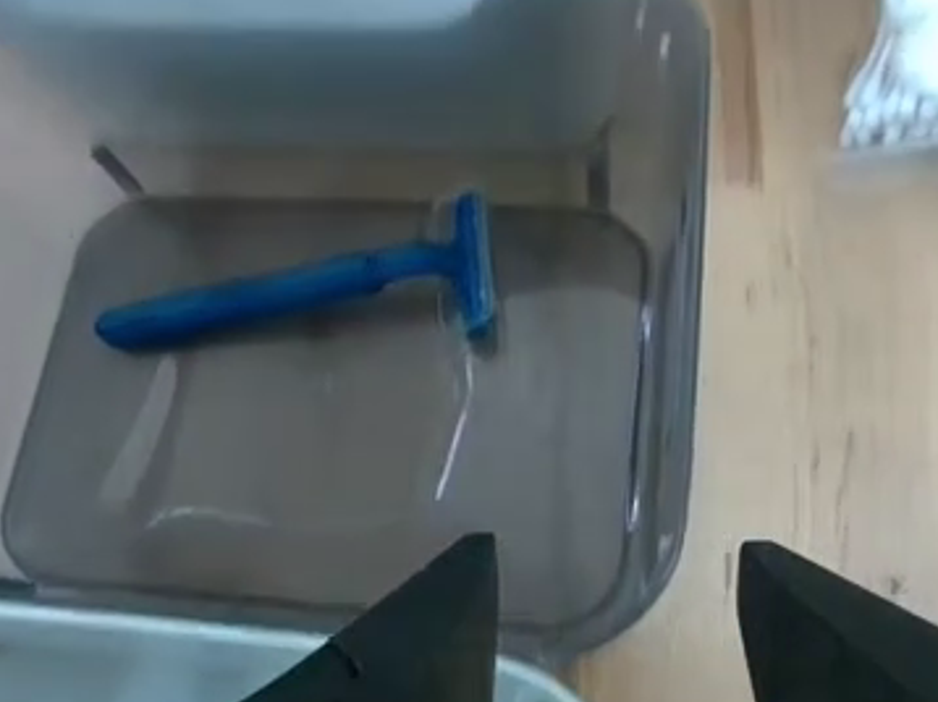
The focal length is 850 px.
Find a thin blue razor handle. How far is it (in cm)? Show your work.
Pixel: (176, 320)
Opposite edges: (100, 337), (449, 255)
Apparent size = sqrt((449 - 100)^2 + (337 - 255)^2) = 359 px
Physical size ≈ 10.3 cm
Depth = focal length * physical size / apparent size = 850 * 10.3 / 359 = 24.4 cm
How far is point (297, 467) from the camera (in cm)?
22.9
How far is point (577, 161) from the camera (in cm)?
24.6
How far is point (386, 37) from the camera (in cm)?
19.9
